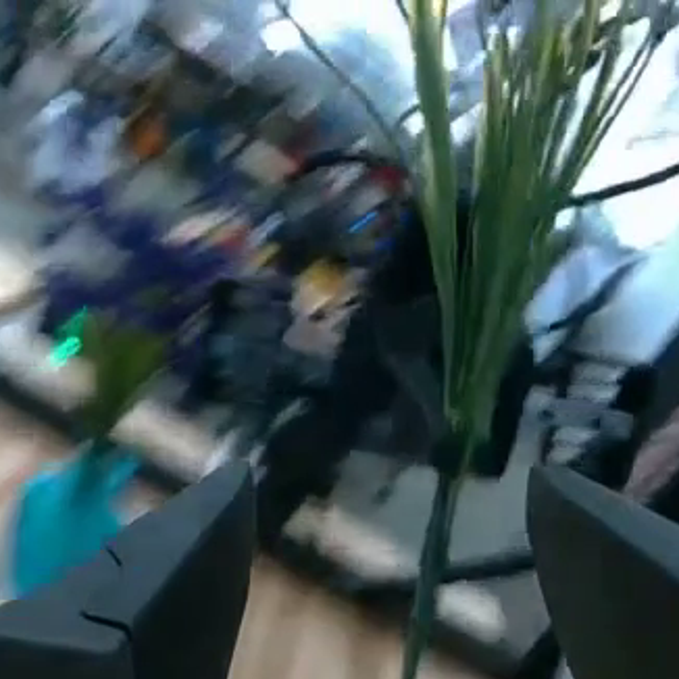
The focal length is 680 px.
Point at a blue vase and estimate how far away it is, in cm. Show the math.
Location: (67, 519)
Opposite edges: (12, 548), (136, 471)
Apparent size = sqrt((136 - 12)**2 + (548 - 471)**2) = 146 px
Physical size ~ 10.3 cm
Depth = focal length * physical size / apparent size = 680 * 10.3 / 146 = 48.0 cm
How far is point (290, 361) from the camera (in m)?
0.294
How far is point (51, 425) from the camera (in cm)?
73.0
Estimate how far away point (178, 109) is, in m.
4.588
